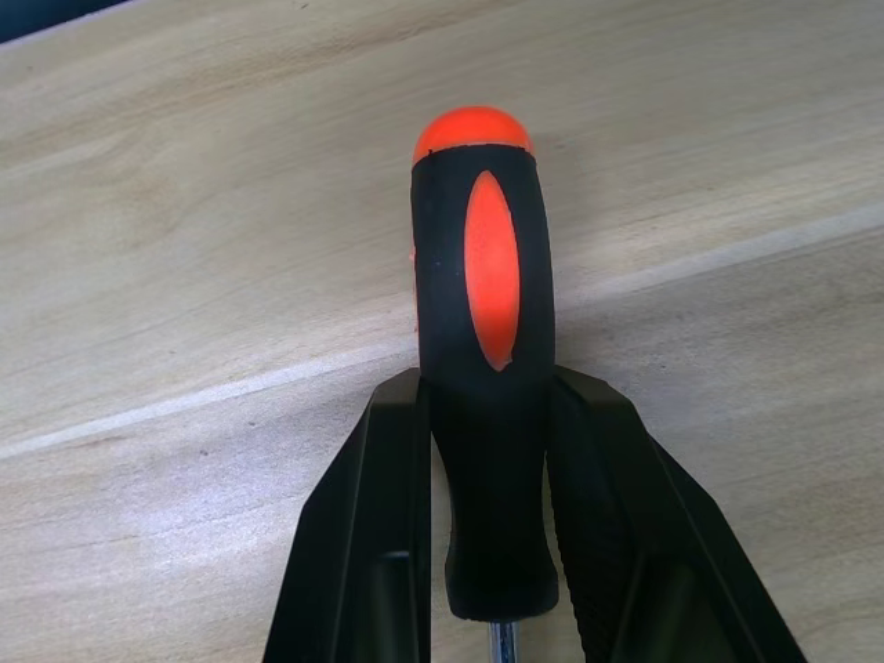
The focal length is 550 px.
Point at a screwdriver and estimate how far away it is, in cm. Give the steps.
Location: (484, 276)
Opposite edges: (429, 387), (549, 381)
Apparent span = sqrt((549 - 429)^2 + (387 - 381)^2) = 120 px
True span ≈ 2.0 cm
Distance = focal length * true span / apparent span = 550 * 2.0 / 120 = 9.2 cm
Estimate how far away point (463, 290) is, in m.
0.089
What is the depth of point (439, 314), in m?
0.090
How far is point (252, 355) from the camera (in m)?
0.126
